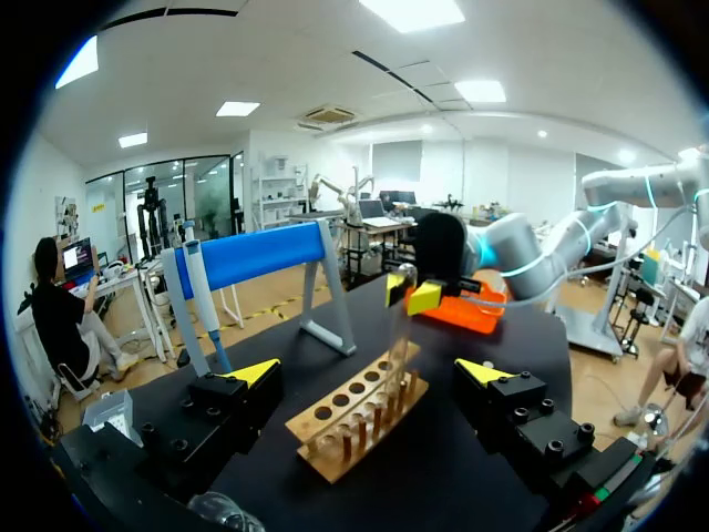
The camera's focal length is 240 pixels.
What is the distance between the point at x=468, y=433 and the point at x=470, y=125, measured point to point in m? 4.70 m
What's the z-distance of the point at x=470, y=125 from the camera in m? 3.39 m
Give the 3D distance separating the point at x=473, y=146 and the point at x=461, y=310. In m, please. 5.12 m
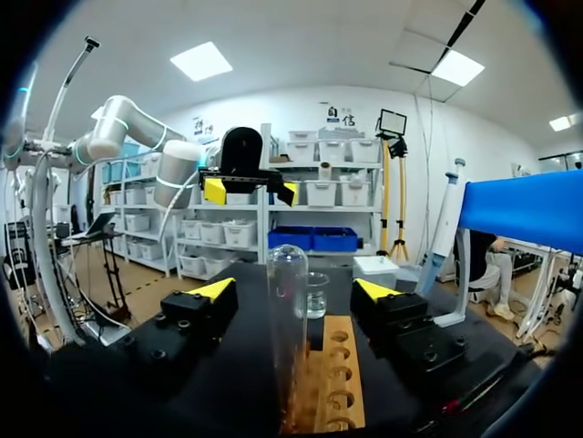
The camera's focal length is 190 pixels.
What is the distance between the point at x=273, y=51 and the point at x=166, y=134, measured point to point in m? 1.82 m
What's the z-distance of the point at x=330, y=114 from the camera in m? 2.24 m
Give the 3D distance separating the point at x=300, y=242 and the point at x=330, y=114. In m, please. 1.67 m
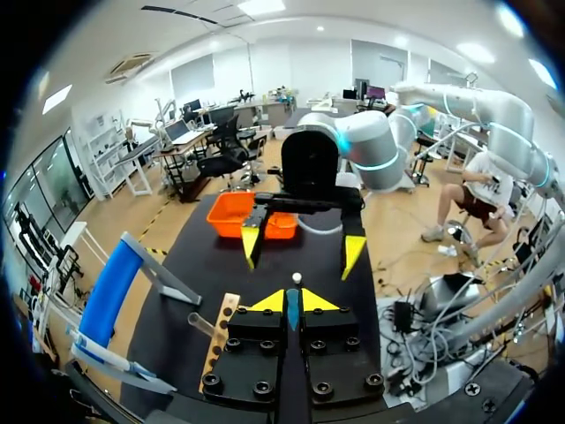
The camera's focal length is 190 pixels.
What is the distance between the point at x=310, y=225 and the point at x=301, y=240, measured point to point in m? 0.07 m
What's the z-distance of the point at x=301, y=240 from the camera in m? 0.60 m
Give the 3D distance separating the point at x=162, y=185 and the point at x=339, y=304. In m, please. 3.23 m
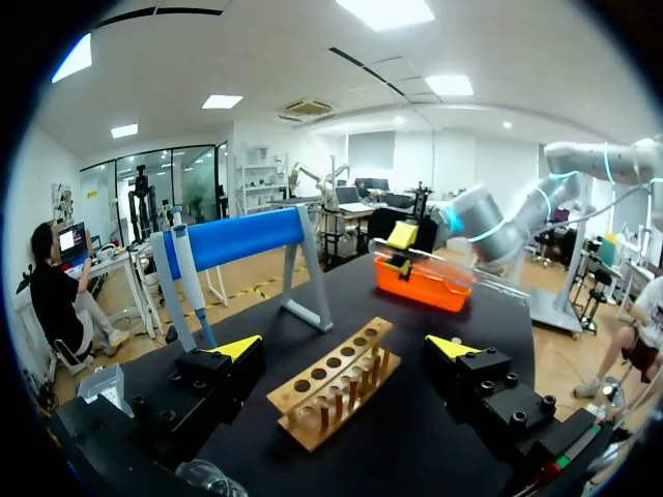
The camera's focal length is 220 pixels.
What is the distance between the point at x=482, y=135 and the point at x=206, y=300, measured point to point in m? 5.76 m
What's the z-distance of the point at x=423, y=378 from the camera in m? 0.34 m
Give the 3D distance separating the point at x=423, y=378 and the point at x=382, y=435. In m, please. 0.14 m
